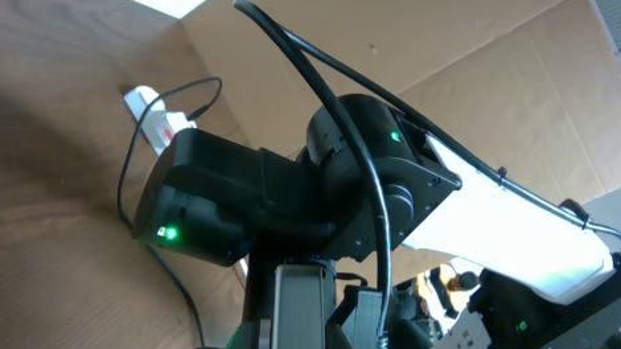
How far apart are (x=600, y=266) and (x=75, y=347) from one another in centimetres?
42.1

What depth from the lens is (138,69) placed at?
0.728 metres

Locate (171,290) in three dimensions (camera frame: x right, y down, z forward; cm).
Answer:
(-16.8, 13.9, 50.7)

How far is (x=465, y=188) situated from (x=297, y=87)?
2.559ft

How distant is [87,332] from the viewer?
1.215 feet

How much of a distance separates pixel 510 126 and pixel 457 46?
199 millimetres

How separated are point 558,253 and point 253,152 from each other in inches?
8.82

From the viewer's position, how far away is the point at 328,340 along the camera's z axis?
81 millimetres

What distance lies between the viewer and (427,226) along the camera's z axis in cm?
25.8

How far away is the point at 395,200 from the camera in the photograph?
22.1 cm

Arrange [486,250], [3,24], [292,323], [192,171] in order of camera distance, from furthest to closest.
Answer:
[3,24]
[486,250]
[192,171]
[292,323]

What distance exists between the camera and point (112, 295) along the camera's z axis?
420mm

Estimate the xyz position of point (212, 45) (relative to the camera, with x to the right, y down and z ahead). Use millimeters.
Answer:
(-235, -305, 1028)

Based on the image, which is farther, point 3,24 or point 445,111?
point 445,111

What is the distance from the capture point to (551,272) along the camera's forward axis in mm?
310

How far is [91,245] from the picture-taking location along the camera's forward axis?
16.89 inches

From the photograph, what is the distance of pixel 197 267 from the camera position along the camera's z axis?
1.928 ft

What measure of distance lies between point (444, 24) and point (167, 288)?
753mm

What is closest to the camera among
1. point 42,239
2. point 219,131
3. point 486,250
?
point 486,250

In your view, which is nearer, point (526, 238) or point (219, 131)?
point (526, 238)

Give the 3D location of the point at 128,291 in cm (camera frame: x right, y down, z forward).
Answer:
(-19.2, 12.3, 44.2)

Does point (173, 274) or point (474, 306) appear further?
point (173, 274)

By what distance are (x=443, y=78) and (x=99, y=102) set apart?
0.672m
